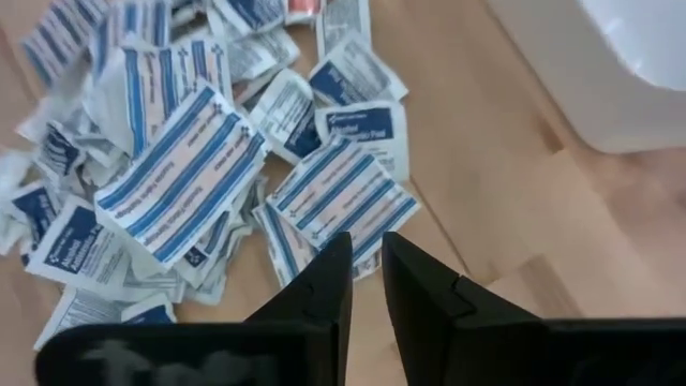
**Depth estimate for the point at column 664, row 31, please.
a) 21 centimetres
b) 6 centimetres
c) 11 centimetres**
a) 21 centimetres

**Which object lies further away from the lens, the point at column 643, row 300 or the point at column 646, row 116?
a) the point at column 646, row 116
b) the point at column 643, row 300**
b) the point at column 643, row 300

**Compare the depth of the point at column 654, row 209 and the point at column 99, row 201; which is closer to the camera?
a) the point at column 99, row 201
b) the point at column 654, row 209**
a) the point at column 99, row 201

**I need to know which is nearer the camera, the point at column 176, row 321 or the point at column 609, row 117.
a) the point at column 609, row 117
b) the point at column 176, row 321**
a) the point at column 609, row 117

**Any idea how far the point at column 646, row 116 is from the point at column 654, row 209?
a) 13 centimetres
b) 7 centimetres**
b) 7 centimetres

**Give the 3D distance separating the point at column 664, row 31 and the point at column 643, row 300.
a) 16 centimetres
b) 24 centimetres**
a) 16 centimetres

